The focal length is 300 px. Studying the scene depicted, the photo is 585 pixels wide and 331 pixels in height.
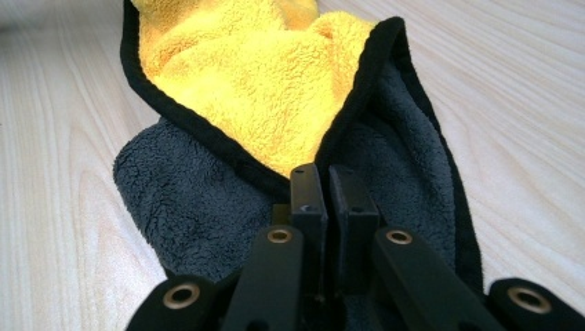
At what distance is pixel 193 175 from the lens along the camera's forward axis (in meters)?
0.111

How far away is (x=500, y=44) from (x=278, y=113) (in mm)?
167

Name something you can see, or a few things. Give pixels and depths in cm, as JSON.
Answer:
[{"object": "cloth", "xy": [262, 76], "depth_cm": 12.6}]

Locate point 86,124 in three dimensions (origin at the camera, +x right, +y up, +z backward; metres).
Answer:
(-0.130, 0.026, -0.188)

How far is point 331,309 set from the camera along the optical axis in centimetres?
8.2

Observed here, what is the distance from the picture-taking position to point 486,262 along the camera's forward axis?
120 mm

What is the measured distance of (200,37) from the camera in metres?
0.153

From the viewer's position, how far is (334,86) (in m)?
0.122

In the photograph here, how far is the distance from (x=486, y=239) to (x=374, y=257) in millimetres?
89

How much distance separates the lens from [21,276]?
139 mm

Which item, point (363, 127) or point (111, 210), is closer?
point (363, 127)

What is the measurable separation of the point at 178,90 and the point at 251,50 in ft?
0.125

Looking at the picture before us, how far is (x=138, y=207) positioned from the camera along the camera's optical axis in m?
0.101

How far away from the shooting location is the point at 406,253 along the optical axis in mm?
62

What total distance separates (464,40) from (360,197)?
0.574 feet

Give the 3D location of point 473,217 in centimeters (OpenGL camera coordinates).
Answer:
(8.1, -2.3, -13.3)

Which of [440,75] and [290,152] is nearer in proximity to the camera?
[290,152]

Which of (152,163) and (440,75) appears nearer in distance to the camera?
(152,163)
